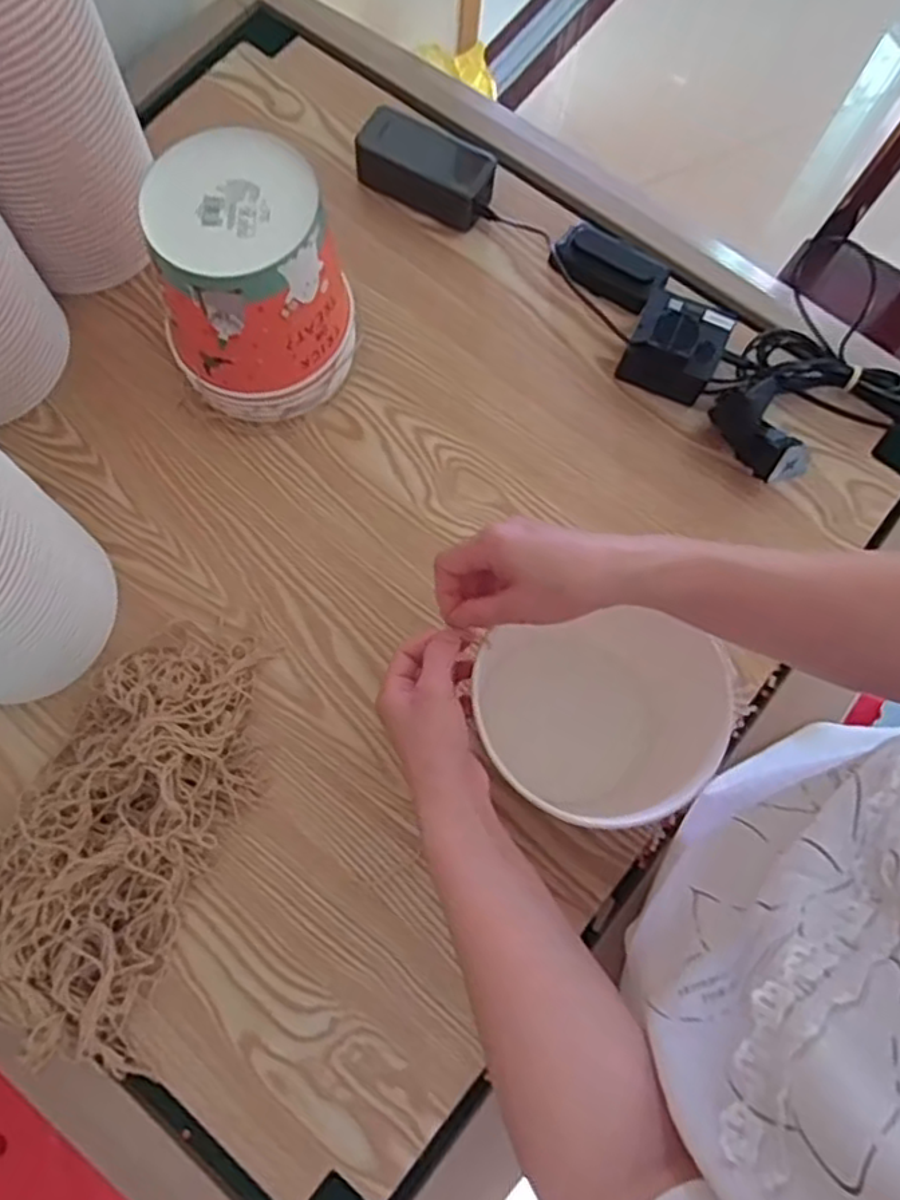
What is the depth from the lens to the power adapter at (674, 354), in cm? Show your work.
Edge pixels: (696, 301), (656, 395)
True span across the view ≈ 9.1 cm
Span in the image = √((696 - 656)² + (395 - 301)²) = 102 px
Focal length ≈ 770 px
Depth = focal length · true span / span in the image = 770 · 9.1 / 102 = 68.7 cm
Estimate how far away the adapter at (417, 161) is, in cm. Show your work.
Edge pixels: (355, 136), (490, 202)
True span across the view ≈ 14.3 cm
Span in the image = √((490 - 355)² + (202 - 136)²) = 150 px
Depth = focal length · true span / span in the image = 770 · 14.3 / 150 = 73.4 cm
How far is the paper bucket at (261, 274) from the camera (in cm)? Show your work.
Edge pixels: (201, 131), (291, 417)
True span across the view ≈ 24.6 cm
Span in the image = √((291 - 201)² + (417 - 131)²) = 300 px
Depth = focal length · true span / span in the image = 770 · 24.6 / 300 = 63.1 cm
